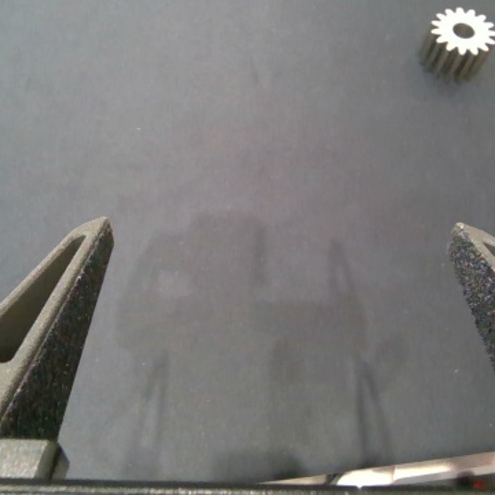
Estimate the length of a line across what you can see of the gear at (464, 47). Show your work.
True size ≈ 4.0 cm
Opposite edges: (431, 30), (484, 58)
Size in pixels = √((484 - 431)² + (58 - 30)²) = 60 px
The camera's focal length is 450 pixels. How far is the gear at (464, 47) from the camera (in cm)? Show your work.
Distance = focal length · true size / size in pixels = 450 · 4.0 / 60 = 30.0 cm
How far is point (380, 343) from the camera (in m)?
0.237
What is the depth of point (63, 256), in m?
0.102
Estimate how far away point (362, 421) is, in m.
0.222
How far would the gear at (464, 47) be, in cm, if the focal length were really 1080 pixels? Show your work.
Distance = focal length · true size / size in pixels = 1080 · 4.0 / 60 = 72.0 cm
